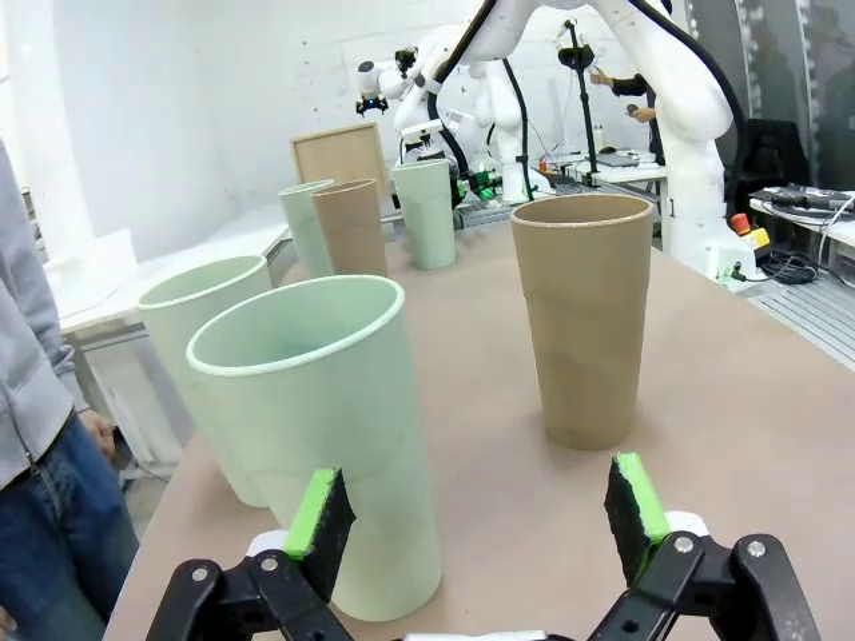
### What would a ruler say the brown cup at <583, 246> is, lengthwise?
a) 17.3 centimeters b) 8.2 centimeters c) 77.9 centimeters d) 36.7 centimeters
a

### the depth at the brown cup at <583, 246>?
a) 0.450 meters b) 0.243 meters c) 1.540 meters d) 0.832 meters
b

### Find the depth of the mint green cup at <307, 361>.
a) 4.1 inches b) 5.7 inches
b

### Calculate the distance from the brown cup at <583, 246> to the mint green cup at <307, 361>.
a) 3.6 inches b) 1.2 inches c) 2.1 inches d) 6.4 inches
d

